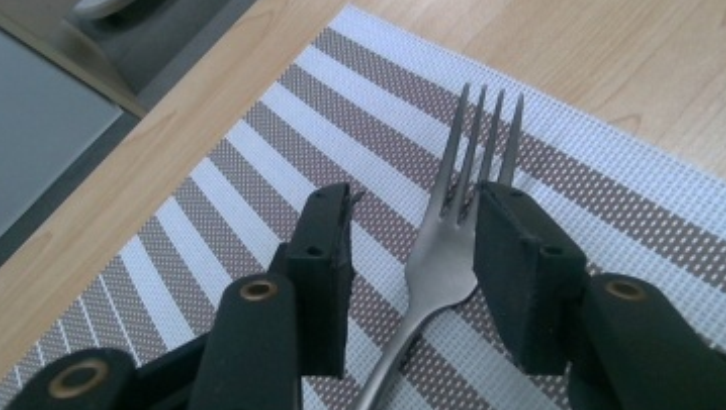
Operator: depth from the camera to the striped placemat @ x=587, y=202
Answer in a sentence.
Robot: From the lens, the striped placemat @ x=587, y=202 is about 12.0 centimetres away.
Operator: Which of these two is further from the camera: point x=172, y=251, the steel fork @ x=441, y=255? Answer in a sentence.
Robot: Between point x=172, y=251 and the steel fork @ x=441, y=255, the object deeper in the scene is point x=172, y=251.
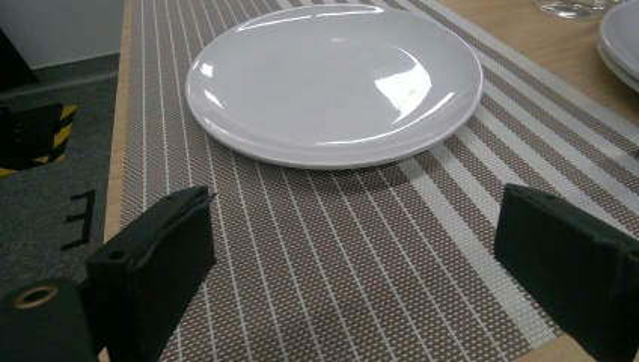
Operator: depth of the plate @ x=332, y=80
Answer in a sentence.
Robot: From the lens, the plate @ x=332, y=80 is about 23.8 centimetres away.
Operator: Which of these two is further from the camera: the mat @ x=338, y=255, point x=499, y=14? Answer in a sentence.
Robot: Between the mat @ x=338, y=255 and point x=499, y=14, the object deeper in the scene is point x=499, y=14.
